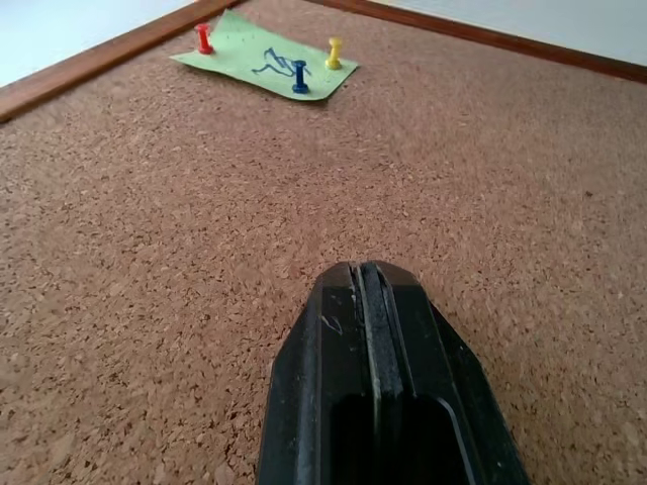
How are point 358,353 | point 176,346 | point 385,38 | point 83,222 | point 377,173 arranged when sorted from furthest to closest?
point 385,38
point 377,173
point 83,222
point 176,346
point 358,353

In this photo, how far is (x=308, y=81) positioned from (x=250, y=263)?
4.39 inches

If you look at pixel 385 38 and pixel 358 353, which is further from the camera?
pixel 385 38

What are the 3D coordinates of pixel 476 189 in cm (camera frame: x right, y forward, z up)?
(5.5, 14.3, 2.1)

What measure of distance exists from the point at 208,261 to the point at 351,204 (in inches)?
1.96

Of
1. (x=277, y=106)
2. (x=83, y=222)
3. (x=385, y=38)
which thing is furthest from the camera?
(x=385, y=38)

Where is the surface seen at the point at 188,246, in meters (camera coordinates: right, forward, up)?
(-0.040, 0.117, 0.000)

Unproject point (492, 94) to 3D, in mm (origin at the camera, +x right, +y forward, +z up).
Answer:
(82, 191, 74)

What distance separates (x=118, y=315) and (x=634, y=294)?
145 millimetres

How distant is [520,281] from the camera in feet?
0.383

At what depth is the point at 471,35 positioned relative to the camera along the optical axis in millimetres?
236

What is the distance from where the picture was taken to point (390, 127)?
0.545ft

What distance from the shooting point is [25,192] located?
4.97 inches

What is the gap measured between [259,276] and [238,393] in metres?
0.033

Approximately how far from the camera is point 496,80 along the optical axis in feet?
0.662

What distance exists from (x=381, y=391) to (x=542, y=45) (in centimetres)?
25.1

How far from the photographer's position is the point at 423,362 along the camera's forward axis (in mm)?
64

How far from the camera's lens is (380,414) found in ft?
0.197

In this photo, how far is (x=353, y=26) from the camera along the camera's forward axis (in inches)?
9.31

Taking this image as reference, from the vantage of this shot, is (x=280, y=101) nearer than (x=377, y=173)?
No

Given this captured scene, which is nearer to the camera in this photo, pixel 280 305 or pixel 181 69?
pixel 280 305

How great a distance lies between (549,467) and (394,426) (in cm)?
4.9

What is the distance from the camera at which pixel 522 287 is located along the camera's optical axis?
115mm
